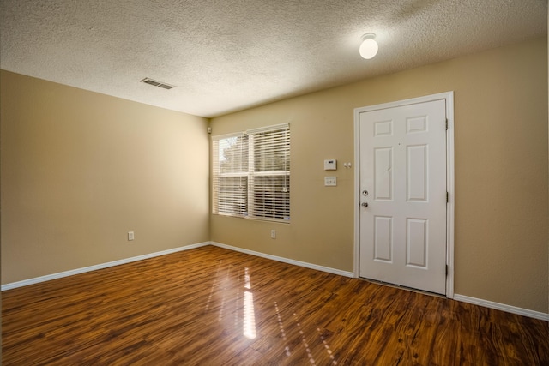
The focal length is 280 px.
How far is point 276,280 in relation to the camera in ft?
11.3

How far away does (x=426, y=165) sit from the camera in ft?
9.93

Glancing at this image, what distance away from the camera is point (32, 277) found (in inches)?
131

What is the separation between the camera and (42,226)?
11.2ft

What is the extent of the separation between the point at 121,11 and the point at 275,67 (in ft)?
5.01

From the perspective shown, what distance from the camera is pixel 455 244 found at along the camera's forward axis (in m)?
2.87

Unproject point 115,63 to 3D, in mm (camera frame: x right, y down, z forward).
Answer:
(-1708, -1289, 2982)

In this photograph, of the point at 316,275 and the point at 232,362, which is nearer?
the point at 232,362

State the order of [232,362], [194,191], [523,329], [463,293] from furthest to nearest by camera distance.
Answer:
1. [194,191]
2. [463,293]
3. [523,329]
4. [232,362]

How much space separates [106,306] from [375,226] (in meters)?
3.04

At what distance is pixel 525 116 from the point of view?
255 centimetres

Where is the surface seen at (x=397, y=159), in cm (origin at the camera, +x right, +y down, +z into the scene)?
(142, -28, 320)

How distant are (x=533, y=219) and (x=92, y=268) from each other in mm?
5084

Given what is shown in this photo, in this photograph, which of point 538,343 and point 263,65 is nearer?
point 538,343

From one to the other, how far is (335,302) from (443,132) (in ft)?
6.89

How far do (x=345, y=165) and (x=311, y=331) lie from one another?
2036mm

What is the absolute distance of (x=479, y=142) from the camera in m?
2.76

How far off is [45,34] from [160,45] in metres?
0.95

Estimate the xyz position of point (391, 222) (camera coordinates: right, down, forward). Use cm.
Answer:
(137, 46, 326)

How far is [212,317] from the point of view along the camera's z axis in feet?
8.41

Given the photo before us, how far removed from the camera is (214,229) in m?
5.28

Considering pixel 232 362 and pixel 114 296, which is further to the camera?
pixel 114 296

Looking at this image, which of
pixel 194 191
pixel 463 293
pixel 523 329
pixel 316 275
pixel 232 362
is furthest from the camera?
pixel 194 191
